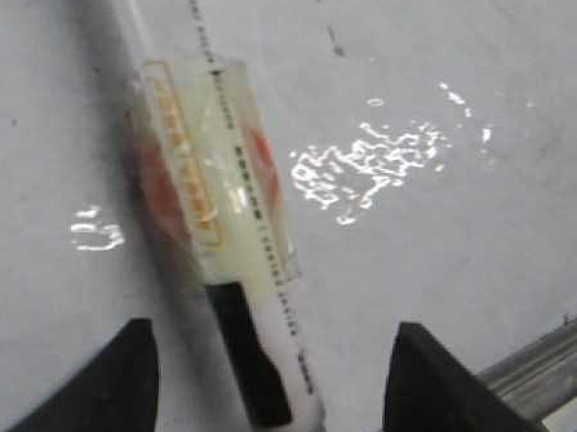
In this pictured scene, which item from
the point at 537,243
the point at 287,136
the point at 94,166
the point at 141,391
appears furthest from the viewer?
the point at 537,243

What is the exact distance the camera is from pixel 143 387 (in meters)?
0.10

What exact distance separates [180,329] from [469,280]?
0.08 metres

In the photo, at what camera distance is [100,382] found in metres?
0.09

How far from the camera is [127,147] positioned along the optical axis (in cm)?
12.5

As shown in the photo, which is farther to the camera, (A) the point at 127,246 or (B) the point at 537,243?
(B) the point at 537,243

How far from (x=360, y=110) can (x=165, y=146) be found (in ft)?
0.20

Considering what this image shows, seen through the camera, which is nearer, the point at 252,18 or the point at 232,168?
the point at 232,168

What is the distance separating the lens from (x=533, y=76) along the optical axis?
195 millimetres

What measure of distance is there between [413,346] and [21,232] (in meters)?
0.07

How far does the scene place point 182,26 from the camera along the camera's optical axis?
0.357 ft

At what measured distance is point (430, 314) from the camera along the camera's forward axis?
0.541 ft

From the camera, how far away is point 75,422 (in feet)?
0.26

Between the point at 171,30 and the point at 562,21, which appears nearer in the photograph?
the point at 171,30

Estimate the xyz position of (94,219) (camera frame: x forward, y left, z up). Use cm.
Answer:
(12.0, 3.7, -0.1)

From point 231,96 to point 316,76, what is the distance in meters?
0.04

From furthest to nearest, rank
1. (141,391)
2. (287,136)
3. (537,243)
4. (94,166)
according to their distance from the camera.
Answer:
(537,243) → (287,136) → (94,166) → (141,391)

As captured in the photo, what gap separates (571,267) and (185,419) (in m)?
0.13

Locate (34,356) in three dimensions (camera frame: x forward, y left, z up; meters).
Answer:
(0.115, 0.046, -0.025)

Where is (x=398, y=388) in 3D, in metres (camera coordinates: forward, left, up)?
(0.109, -0.018, -0.029)

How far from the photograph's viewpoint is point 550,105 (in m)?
0.20

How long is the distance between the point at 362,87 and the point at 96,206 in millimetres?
71

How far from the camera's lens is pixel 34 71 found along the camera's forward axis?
0.378 feet
